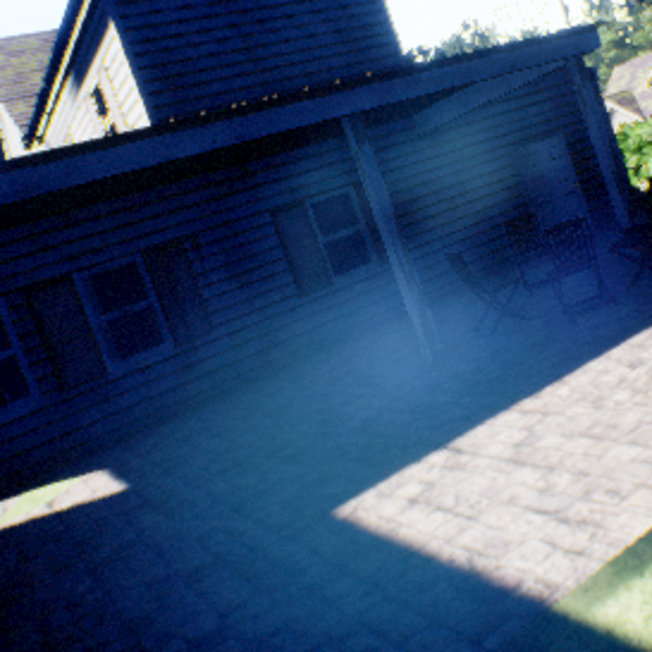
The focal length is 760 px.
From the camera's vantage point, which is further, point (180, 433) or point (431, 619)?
point (180, 433)

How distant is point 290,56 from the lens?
13774mm

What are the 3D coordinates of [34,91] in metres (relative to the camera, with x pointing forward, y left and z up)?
(23.17, 8.38, 6.92)

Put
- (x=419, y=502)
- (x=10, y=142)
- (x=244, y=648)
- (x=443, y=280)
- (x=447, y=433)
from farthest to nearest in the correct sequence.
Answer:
(x=10, y=142)
(x=443, y=280)
(x=447, y=433)
(x=419, y=502)
(x=244, y=648)

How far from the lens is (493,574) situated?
13.2 ft

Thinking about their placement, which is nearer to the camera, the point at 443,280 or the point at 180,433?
the point at 180,433

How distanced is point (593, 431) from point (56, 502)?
6701mm

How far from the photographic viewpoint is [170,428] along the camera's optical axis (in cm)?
1154

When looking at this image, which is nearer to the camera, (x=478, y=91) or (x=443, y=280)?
(x=478, y=91)

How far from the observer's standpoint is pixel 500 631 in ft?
11.5

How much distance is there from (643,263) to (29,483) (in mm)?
8736

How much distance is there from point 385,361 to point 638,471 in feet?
20.1

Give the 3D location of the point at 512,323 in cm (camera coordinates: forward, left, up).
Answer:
(975, -244, 4)

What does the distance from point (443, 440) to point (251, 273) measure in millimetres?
7632

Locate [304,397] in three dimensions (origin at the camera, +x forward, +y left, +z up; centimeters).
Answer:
(1013, 22, -89)

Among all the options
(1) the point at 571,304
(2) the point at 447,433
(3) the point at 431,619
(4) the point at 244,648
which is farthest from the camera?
(1) the point at 571,304

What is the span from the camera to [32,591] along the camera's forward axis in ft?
22.3

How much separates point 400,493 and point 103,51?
10995mm

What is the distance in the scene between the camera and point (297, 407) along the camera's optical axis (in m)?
9.73

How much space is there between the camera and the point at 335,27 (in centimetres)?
1415

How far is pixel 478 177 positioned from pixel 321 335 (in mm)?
4776

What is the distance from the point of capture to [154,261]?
41.8 ft

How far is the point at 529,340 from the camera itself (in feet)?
28.0
